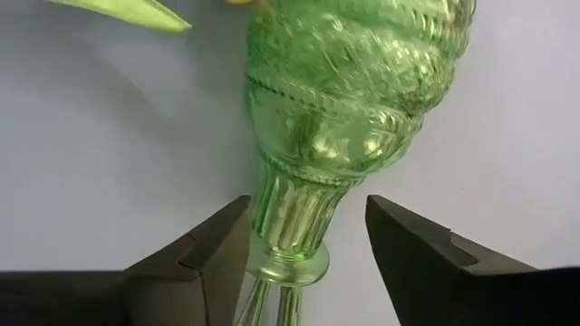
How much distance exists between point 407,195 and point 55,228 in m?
0.188

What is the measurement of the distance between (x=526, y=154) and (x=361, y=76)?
14.6 cm

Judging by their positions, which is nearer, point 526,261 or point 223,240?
point 223,240

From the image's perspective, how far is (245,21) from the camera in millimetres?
132

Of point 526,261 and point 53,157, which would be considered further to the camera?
point 526,261

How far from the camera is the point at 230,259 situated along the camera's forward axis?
0.075 metres

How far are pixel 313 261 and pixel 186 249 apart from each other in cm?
6.0

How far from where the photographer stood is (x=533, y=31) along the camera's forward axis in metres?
0.151

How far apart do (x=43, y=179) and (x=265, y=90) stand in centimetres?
12.3

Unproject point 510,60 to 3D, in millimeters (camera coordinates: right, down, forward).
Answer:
(117, -53, 154)

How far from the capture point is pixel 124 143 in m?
0.141

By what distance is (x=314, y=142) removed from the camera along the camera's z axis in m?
0.094

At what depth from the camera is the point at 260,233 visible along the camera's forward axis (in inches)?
4.32

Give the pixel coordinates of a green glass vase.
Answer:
(344,109)

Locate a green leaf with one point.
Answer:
(128, 12)

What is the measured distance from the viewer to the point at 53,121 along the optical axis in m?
0.133

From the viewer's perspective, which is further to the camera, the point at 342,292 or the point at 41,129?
the point at 342,292

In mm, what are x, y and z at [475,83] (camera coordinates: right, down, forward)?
(99, -41, 155)

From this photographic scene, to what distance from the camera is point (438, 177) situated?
0.168m
